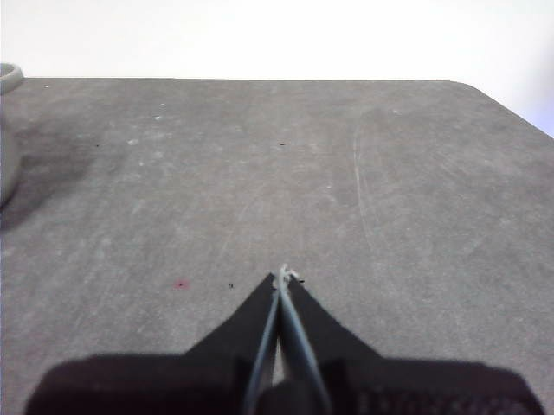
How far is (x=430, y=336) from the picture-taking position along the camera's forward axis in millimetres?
259

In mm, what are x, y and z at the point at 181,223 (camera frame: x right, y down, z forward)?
(-92, 16, 352)

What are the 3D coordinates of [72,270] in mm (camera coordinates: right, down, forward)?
(-161, 49, 298)

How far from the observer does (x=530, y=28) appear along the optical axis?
699 millimetres

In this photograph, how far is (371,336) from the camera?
0.26 metres

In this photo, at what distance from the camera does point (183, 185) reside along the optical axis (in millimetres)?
407

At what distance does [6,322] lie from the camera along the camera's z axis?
0.26 metres

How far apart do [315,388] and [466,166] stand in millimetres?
448

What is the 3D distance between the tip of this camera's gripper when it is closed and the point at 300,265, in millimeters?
179

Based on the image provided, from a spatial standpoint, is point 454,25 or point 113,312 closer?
point 113,312

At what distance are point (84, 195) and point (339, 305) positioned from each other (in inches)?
10.68

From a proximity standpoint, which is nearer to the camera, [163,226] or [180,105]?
[163,226]

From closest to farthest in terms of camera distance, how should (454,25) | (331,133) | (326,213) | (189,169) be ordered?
(326,213)
(189,169)
(331,133)
(454,25)

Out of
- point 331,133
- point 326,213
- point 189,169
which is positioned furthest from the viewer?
point 331,133

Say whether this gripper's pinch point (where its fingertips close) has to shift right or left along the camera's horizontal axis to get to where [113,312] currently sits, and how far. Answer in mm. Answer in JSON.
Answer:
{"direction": "left", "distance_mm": 115}

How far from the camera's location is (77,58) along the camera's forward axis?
0.68 m

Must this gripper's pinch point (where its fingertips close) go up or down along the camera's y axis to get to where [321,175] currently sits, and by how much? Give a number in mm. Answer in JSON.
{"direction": "up", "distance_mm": 60}

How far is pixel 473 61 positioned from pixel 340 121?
1.128 ft

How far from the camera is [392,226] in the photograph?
0.36 meters

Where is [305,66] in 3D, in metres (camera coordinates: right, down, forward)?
(0.041, -0.258, 0.719)

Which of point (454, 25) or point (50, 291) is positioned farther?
point (454, 25)

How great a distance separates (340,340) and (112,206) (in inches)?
13.25

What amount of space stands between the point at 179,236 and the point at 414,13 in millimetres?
585

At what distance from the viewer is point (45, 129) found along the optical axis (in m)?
0.51

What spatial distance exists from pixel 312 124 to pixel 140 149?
23.5 centimetres

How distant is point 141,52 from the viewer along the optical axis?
2.245ft

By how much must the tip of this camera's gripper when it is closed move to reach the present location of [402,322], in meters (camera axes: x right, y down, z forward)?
(0.081, 0.053, 0.134)
